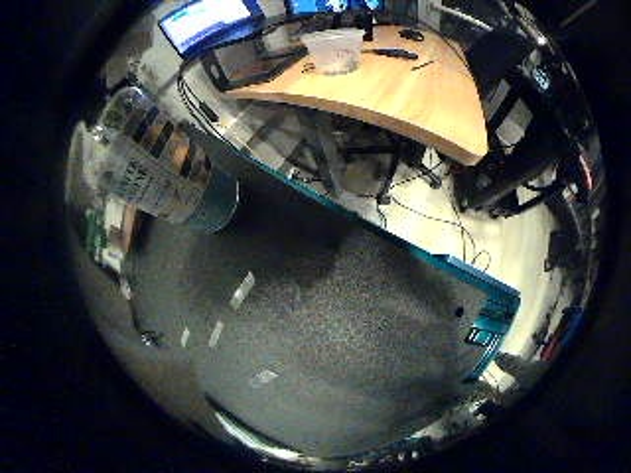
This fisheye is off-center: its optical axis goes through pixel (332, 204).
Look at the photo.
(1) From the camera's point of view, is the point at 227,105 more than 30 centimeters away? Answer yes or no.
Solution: yes
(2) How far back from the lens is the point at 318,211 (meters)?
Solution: 0.120 meters
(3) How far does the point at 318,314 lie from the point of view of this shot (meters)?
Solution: 0.089 meters
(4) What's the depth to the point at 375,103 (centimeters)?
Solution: 18.0 centimeters
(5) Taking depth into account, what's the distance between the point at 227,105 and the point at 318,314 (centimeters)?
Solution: 77.9 centimeters
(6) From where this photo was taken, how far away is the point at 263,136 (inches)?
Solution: 29.2 inches
